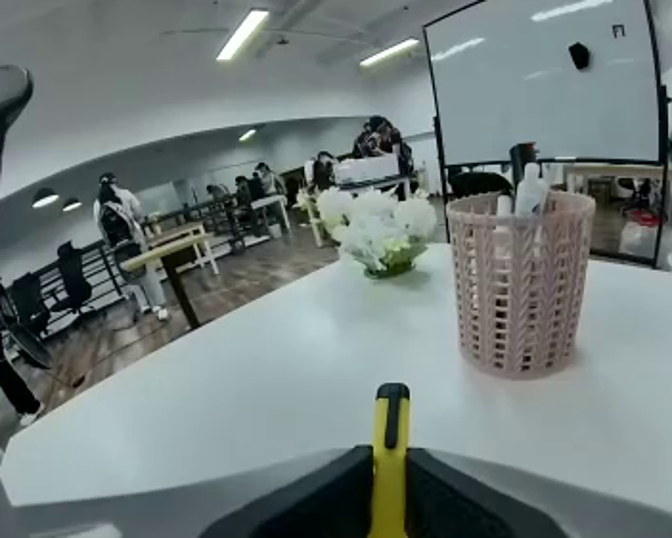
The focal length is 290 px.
Which is nearest the camera out of the point at (387,102) and the point at (339,422)?

the point at (339,422)

Give the depth of the point at (247,293) relative to the camera. (in cm)

292 cm

Now determine: the point at (531,433) or the point at (270,79), which is farther from the camera?

the point at (270,79)

Which one's further back, the point at (443,129) or the point at (531,52)?

the point at (443,129)

